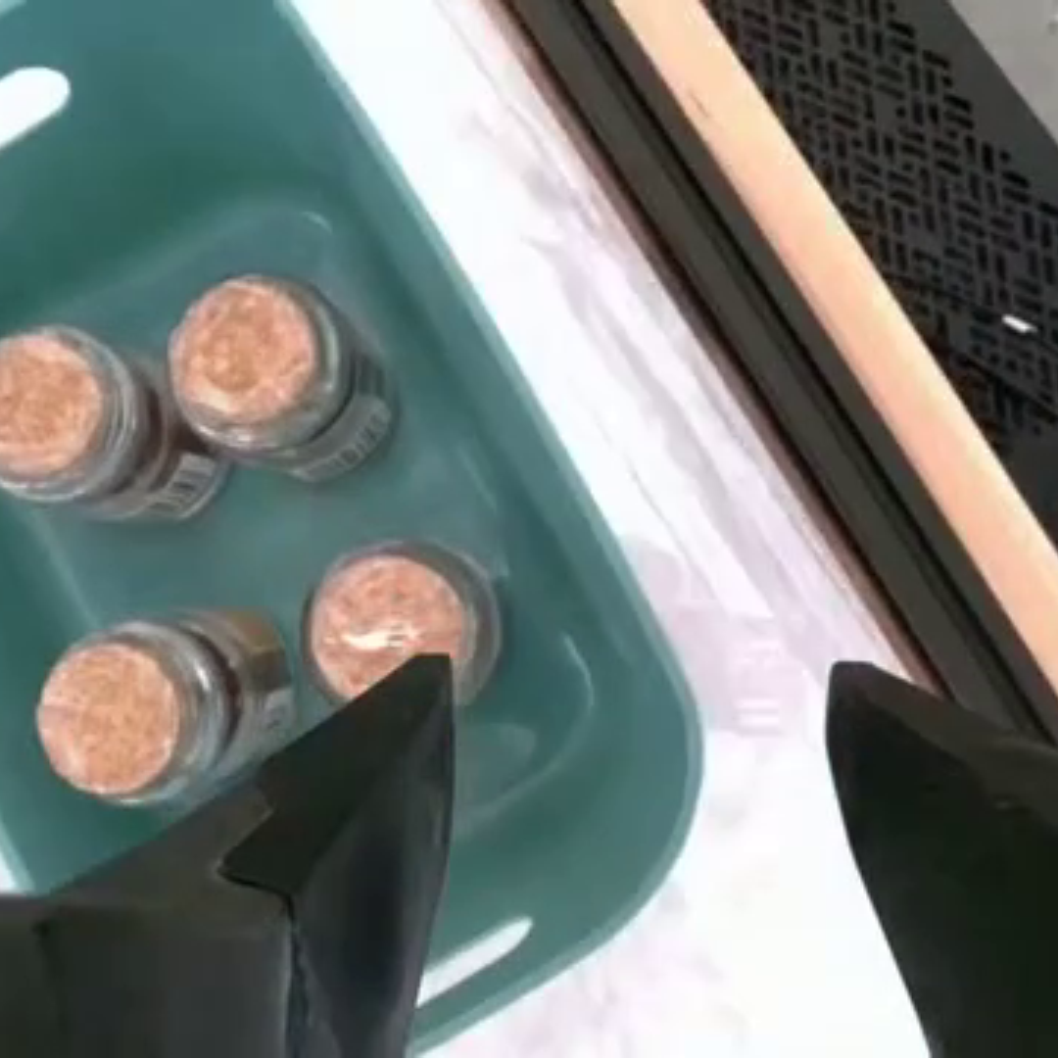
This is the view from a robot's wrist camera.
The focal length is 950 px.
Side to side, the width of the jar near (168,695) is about 5 cm.
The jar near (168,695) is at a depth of 19 cm.
